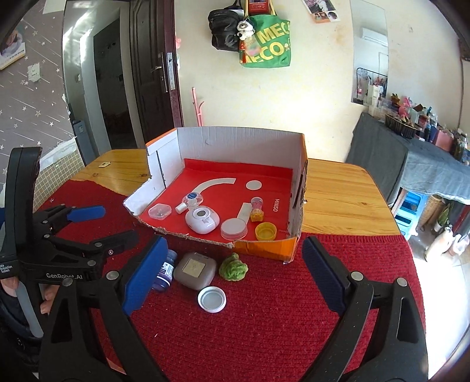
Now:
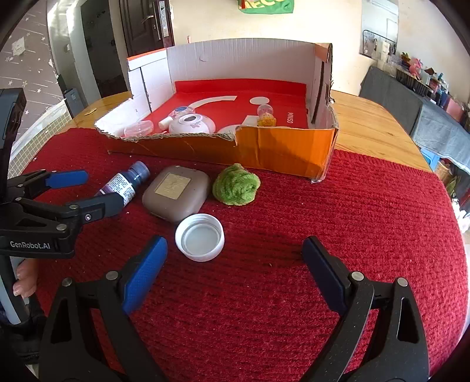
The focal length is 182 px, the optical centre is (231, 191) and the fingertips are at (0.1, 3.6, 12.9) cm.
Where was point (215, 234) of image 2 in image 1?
[221, 297]
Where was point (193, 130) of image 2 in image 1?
[204, 226]
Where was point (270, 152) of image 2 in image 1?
[254, 250]
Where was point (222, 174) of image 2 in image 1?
[225, 262]
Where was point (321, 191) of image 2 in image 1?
[288, 270]
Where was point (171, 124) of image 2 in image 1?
[186, 215]
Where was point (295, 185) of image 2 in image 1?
[271, 266]
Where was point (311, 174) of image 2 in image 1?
[283, 259]
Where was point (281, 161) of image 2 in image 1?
[262, 253]
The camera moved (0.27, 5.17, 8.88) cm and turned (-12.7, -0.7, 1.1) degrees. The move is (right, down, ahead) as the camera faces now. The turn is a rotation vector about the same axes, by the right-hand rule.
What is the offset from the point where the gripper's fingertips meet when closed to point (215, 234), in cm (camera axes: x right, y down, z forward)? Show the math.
Match in image 1: (221, 297)
Lens distortion: too large to triangulate
Estimated depth ≈ 11.7 cm
Right of the camera = (x - centre x) * depth / focal length = (215 - 231) * 11.7 / 182 = -1.0 cm
Down from the camera = (y - centre y) * depth / focal length = (234 - 191) * 11.7 / 182 = 2.8 cm
From the fingertips = (right, down, depth) - fingertips = (-1.0, 2.8, 11.7) - (0.1, 3.6, 12.9) = (-1.1, -0.8, -1.2) cm
Between the fingers? maybe
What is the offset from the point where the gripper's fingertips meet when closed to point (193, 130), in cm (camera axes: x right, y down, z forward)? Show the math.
Match in image 1: (204, 226)
Lens distortion: too large to triangulate
Estimated depth ≈ 17.7 cm
Right of the camera ≈ -3.9 cm
Down from the camera ≈ -6.2 cm
From the fingertips = (right, down, depth) - fingertips = (-3.9, -6.2, 17.7) - (0.1, 3.6, 12.9) = (-4.0, -9.8, 4.8) cm
Between the fingers? no
